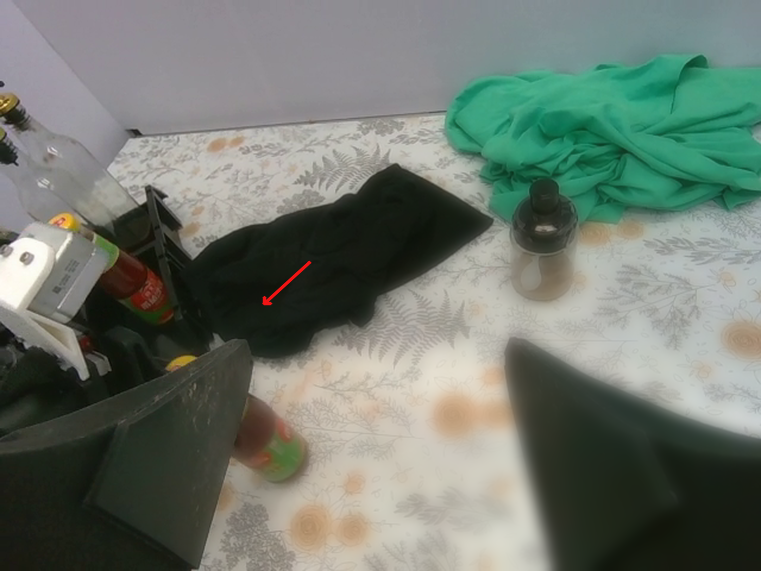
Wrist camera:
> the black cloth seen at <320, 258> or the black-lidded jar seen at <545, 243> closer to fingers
The black-lidded jar is closer.
